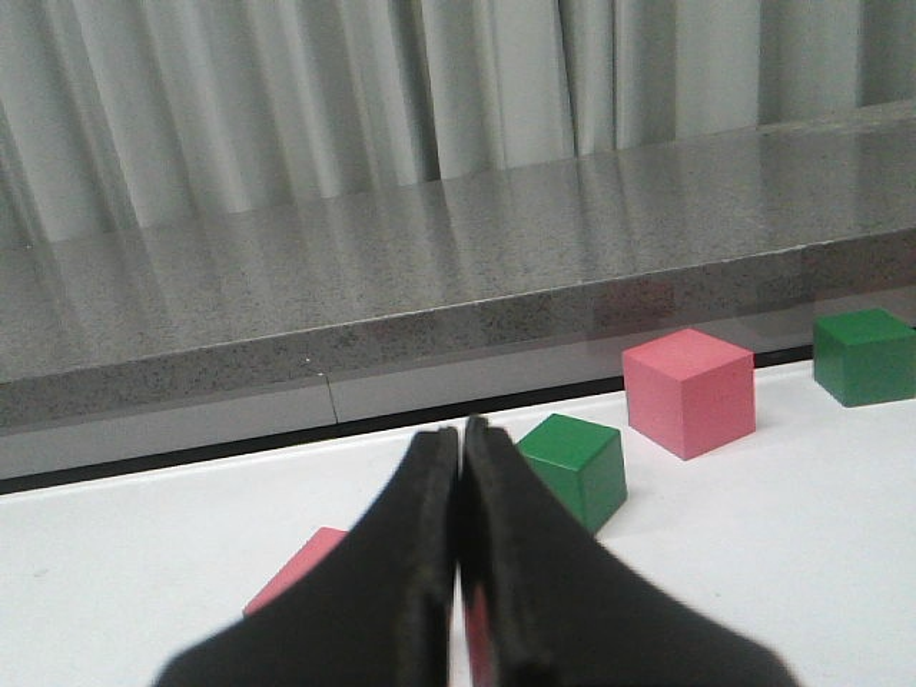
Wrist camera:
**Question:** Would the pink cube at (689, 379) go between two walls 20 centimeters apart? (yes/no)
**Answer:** Yes

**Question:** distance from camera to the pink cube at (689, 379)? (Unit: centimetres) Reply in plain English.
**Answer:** Around 44.7 centimeters.

